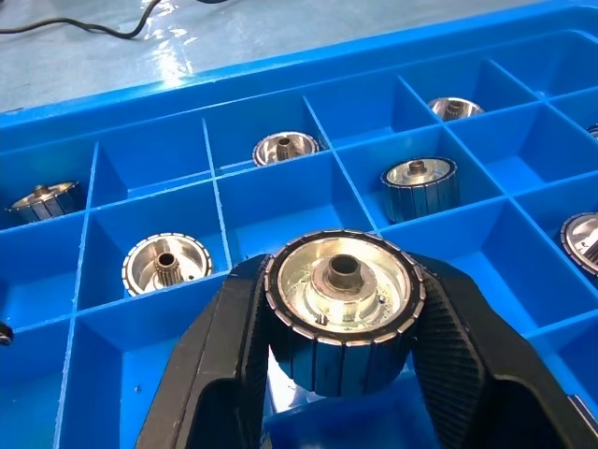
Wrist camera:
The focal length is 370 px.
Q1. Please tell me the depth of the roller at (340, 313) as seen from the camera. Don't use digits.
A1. Eight centimetres.

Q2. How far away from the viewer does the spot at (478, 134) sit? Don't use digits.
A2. Nineteen centimetres.

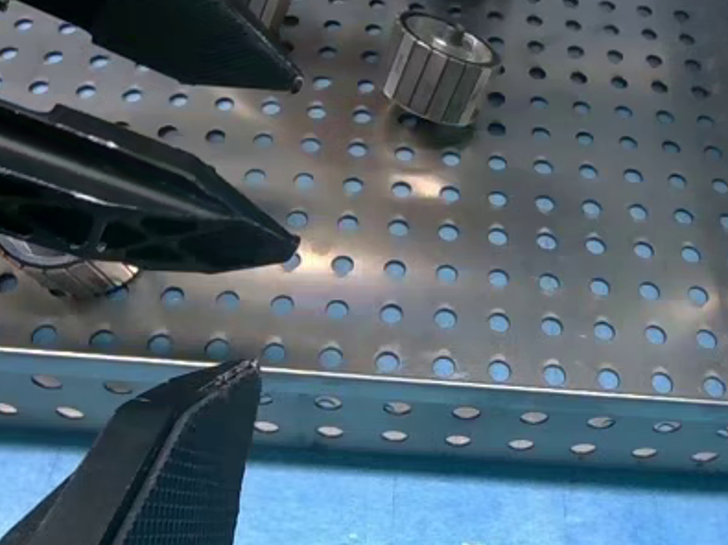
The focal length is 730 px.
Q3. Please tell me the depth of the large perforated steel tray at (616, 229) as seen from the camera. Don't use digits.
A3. Twenty-two centimetres.

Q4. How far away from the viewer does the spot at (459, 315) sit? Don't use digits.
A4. Twenty centimetres.

